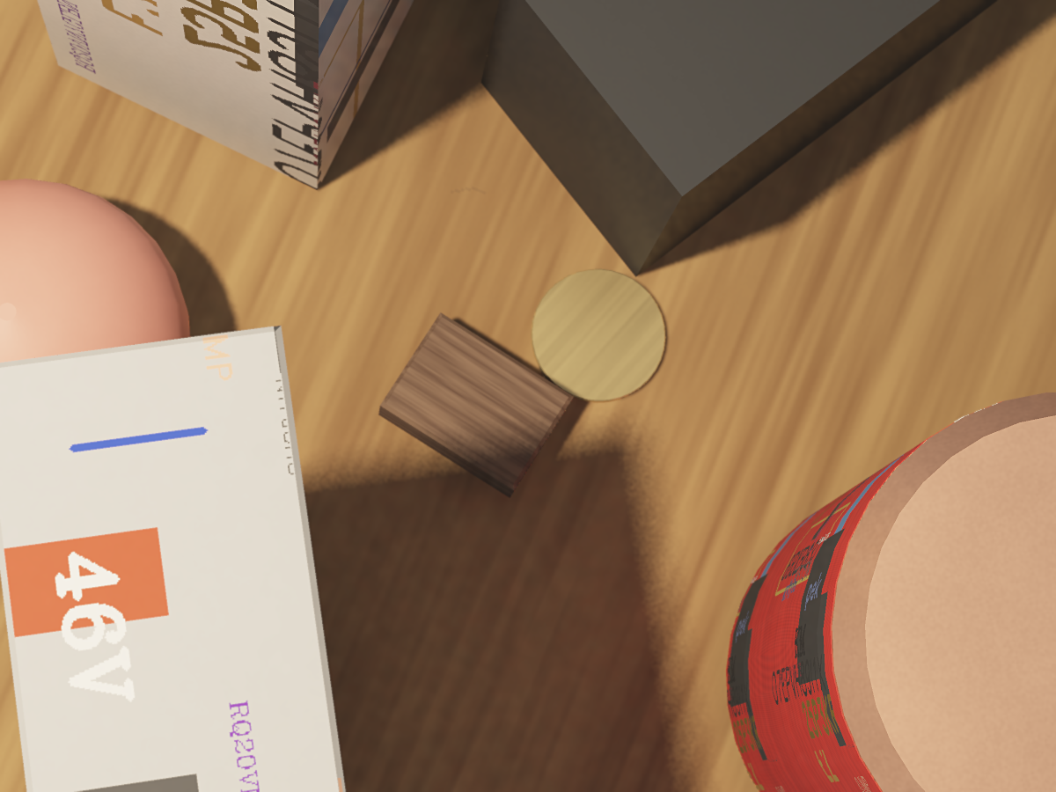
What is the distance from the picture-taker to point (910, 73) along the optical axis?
517 mm

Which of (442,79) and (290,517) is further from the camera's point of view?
(442,79)

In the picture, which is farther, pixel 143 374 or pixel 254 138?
pixel 254 138

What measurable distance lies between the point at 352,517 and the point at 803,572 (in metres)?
0.101

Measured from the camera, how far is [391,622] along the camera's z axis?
492 millimetres

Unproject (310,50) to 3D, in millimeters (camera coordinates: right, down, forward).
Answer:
(-34, -53, 416)

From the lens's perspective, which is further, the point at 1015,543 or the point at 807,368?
the point at 807,368

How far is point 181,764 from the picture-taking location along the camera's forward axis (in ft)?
1.055

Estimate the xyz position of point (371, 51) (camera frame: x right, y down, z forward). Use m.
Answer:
(-0.028, -0.062, 0.483)

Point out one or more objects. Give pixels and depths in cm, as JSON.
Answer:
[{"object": "block", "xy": [474, 405], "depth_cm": 48.7}]

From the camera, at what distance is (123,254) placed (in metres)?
0.452

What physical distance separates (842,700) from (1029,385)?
0.137 m

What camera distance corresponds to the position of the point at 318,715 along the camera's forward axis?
1.062 feet

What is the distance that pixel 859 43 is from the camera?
449 mm

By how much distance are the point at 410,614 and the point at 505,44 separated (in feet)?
0.343

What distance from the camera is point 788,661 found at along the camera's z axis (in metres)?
0.426

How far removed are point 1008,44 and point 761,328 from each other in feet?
0.244

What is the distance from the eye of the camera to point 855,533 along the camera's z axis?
393 mm
